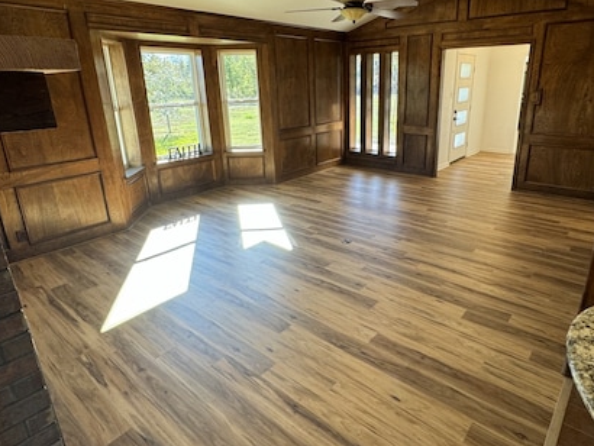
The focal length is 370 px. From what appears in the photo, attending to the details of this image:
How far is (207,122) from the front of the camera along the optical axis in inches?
206

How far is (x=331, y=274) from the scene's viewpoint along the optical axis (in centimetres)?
303

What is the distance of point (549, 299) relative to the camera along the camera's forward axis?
2519 millimetres

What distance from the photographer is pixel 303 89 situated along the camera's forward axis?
5.61 metres

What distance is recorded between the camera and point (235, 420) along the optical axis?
1847 mm

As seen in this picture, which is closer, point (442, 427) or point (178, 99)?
point (442, 427)

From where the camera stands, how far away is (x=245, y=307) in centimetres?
267

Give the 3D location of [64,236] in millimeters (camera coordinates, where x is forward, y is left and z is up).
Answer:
(3763, 2177, -105)

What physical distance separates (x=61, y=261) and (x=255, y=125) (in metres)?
2.97

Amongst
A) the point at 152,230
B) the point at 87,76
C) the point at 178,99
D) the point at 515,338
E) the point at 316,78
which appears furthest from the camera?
the point at 316,78

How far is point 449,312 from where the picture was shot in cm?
247

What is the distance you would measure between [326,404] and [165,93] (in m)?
4.18

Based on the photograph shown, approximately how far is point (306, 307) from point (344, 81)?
477cm

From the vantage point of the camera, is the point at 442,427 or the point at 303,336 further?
the point at 303,336

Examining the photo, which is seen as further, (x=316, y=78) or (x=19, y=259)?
(x=316, y=78)

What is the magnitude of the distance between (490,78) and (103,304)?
7.40m

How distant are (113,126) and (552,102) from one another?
5.14 metres

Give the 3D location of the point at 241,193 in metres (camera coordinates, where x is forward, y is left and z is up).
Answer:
(5.30, 0.75, 0.45)

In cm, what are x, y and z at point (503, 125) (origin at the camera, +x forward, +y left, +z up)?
(688, -413, 196)

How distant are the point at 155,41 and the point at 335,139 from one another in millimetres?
3212

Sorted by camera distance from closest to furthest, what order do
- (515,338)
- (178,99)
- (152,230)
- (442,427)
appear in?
(442,427) < (515,338) < (152,230) < (178,99)

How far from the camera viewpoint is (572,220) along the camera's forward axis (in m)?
3.77

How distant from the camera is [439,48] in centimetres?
496
